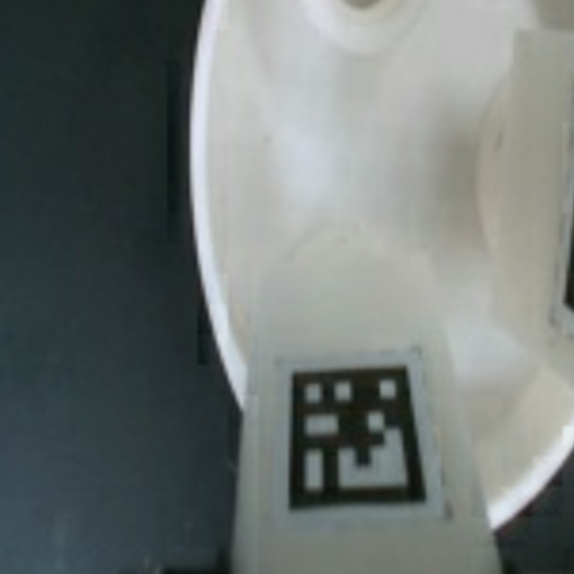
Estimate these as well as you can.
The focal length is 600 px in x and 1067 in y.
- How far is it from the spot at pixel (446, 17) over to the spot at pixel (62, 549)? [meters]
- 0.129m
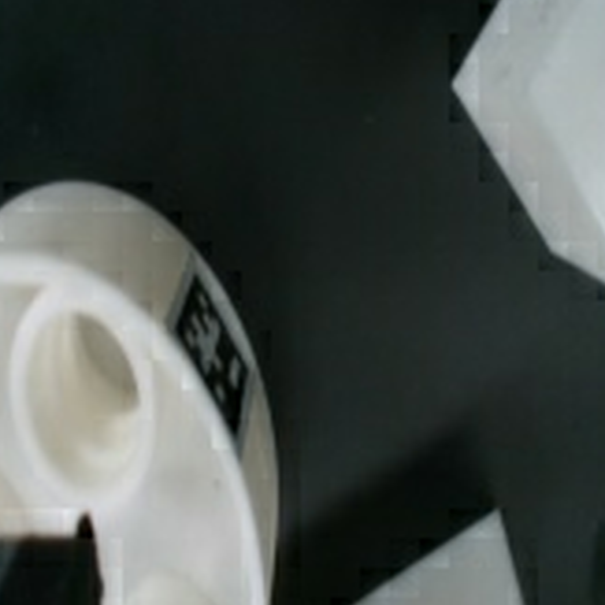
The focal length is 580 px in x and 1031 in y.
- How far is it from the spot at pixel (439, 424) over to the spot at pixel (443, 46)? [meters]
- 0.057m
